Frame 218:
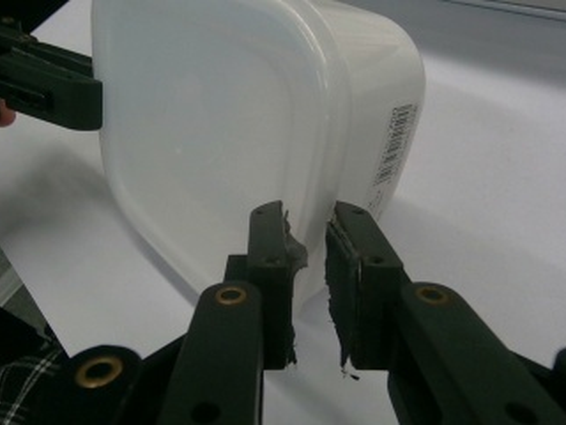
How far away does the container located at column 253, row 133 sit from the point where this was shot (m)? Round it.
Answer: 0.12 m from the camera.
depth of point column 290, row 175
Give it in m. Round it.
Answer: Maybe 0.11 m.
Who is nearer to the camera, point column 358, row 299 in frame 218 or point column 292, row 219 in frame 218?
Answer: It's point column 358, row 299 in frame 218.
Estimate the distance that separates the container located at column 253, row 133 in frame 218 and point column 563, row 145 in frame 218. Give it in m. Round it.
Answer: Close to 0.15 m.
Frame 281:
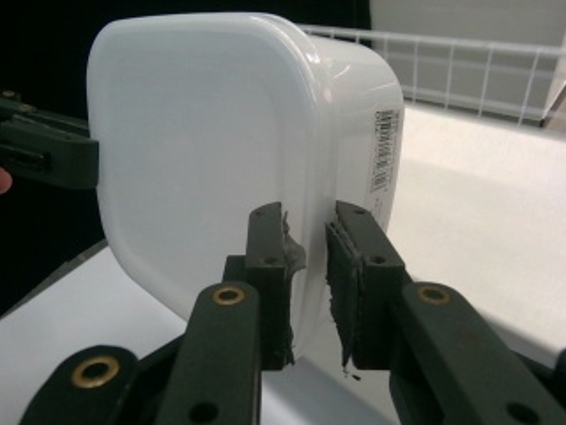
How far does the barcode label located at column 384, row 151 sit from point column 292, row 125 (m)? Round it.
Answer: It's about 0.05 m.
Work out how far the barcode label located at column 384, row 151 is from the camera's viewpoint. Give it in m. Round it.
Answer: I'd estimate 0.15 m.
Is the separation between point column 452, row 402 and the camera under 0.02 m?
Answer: no
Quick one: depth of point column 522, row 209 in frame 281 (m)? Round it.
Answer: About 0.21 m.
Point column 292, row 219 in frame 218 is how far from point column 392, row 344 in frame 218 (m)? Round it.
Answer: Close to 0.05 m.
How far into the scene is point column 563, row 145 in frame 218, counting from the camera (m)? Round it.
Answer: Looks like 0.18 m.
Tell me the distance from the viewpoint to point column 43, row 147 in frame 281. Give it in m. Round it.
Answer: I'd say 0.19 m.
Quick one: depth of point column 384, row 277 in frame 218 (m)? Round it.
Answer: Roughly 0.07 m.
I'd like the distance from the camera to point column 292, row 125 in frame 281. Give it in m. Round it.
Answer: Somewhere near 0.10 m.
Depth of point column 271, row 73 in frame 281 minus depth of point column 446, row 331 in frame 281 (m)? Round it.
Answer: My estimate is 0.04 m.
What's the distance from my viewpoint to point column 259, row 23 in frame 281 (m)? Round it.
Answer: Looks like 0.10 m.
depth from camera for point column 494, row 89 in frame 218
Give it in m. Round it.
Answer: Maybe 0.20 m.
